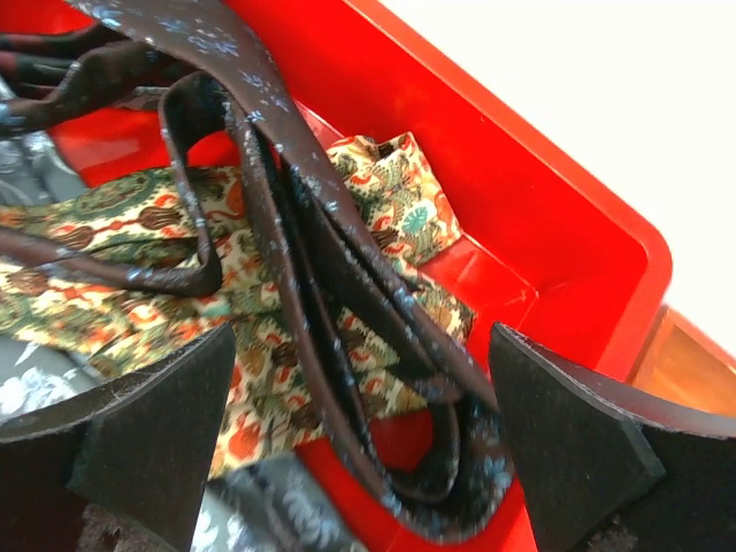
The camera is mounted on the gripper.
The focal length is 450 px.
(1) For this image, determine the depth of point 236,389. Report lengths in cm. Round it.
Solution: Around 17 cm
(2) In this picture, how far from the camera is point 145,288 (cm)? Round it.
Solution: Around 16 cm
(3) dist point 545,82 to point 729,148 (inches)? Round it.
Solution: Around 6 in
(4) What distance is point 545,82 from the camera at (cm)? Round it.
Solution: Around 33 cm
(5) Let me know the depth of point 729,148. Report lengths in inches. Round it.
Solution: Around 14 in
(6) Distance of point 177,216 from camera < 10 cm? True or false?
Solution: False
